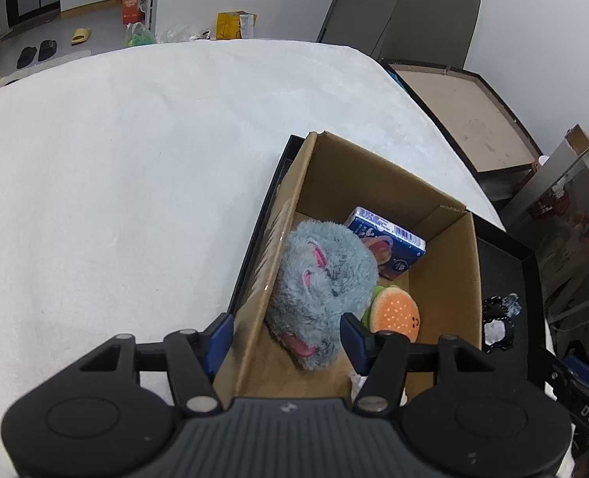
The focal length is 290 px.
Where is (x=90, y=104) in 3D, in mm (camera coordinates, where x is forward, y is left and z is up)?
(285, 267, 181)

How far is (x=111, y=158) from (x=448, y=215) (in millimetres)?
329

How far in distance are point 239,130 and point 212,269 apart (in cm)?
17.7

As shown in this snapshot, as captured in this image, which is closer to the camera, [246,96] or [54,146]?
[54,146]

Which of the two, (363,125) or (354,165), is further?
(363,125)

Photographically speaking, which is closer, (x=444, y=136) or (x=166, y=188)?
(x=166, y=188)

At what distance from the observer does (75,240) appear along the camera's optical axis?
0.667 feet

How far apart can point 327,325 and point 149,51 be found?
1.633ft

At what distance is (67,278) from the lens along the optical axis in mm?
186

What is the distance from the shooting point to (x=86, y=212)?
22.0 cm

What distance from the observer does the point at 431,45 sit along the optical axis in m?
0.608

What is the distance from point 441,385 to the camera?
0.201ft

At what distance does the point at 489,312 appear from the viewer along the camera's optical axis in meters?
0.257

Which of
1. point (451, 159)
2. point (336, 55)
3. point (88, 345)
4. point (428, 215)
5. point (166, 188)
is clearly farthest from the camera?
point (336, 55)

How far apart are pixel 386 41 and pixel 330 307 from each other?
67.5 centimetres

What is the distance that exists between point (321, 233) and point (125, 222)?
0.170m

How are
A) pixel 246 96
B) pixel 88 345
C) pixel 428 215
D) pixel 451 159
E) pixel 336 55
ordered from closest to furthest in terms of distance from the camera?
pixel 88 345 < pixel 428 215 < pixel 246 96 < pixel 451 159 < pixel 336 55

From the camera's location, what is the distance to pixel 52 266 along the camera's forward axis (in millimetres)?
185

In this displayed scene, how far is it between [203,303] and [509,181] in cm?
62.9

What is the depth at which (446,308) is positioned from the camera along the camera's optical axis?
20.0cm

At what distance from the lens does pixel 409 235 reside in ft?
0.738

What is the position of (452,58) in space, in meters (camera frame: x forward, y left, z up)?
(0.670, -0.486, 0.556)

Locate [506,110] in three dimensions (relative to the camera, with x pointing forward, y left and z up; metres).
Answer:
(0.599, -0.594, 0.367)
